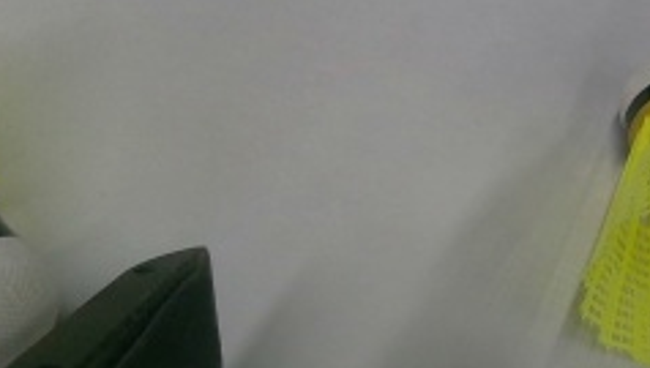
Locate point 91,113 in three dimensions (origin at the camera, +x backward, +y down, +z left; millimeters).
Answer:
(-151, -16, 54)

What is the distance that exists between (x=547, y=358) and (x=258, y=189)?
0.255 ft

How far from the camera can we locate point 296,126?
15.5 cm

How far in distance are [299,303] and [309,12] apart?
9.1 centimetres

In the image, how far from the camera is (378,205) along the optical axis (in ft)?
0.473

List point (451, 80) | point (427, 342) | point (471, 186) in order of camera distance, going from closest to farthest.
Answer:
point (427, 342) → point (471, 186) → point (451, 80)

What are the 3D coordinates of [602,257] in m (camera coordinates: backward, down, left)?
(-0.132, 0.017, -0.066)

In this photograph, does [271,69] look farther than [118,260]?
Yes

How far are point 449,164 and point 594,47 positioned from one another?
0.075 m

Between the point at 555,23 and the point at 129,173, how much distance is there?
0.138 m

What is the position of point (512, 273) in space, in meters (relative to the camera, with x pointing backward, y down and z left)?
(-0.137, 0.022, -0.045)

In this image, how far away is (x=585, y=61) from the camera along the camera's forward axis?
182mm

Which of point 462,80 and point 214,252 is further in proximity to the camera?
point 462,80

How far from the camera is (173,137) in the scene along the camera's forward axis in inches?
5.87

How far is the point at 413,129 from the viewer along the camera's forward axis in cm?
15.9

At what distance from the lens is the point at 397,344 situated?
0.125 metres

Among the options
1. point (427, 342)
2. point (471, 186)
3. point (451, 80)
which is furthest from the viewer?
point (451, 80)

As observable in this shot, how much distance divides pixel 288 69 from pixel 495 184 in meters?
0.064

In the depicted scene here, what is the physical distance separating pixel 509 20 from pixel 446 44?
0.088ft

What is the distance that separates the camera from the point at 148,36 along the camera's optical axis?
16.6cm

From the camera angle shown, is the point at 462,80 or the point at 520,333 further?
the point at 462,80

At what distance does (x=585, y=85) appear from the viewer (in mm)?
176

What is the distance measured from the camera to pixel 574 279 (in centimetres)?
13.8
